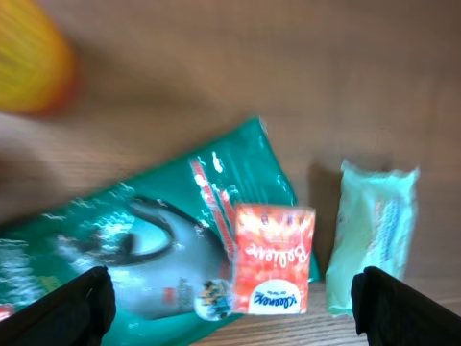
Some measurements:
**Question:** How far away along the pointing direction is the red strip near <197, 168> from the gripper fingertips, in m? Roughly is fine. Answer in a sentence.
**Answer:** Along where the gripper points, the separation between its tips and the red strip near <197, 168> is 0.13 meters.

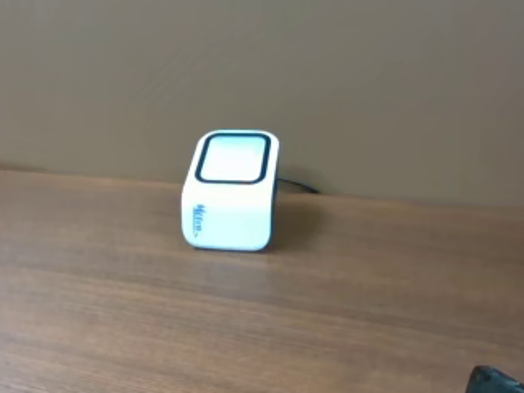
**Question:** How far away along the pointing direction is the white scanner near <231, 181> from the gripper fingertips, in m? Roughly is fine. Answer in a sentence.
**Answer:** Along where the gripper points, the separation between its tips and the white scanner near <231, 181> is 0.41 meters.

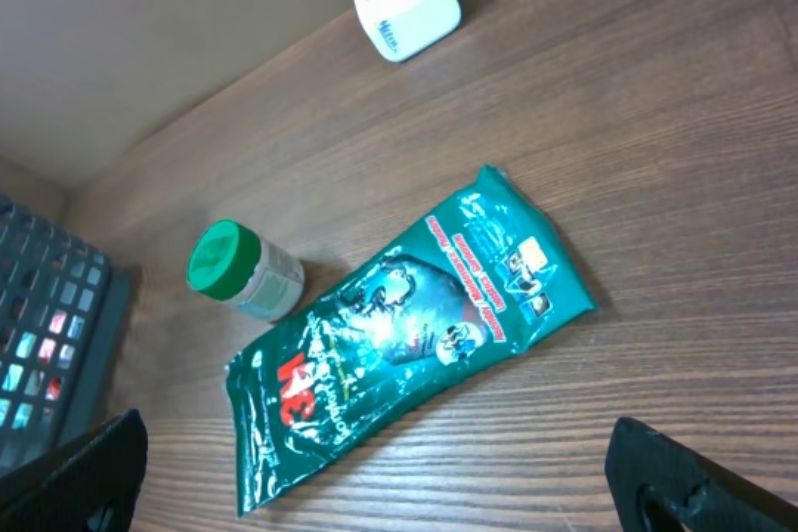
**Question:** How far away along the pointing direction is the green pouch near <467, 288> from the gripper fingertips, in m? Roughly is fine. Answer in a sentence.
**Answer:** Along where the gripper points, the separation between its tips and the green pouch near <467, 288> is 0.21 meters.

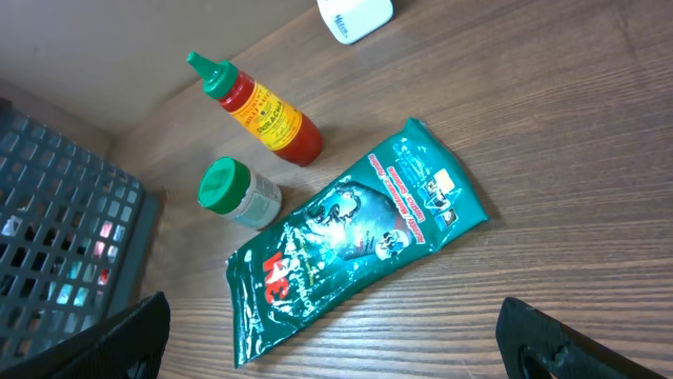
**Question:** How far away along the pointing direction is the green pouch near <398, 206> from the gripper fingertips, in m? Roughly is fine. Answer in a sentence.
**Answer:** Along where the gripper points, the separation between its tips and the green pouch near <398, 206> is 0.21 meters.

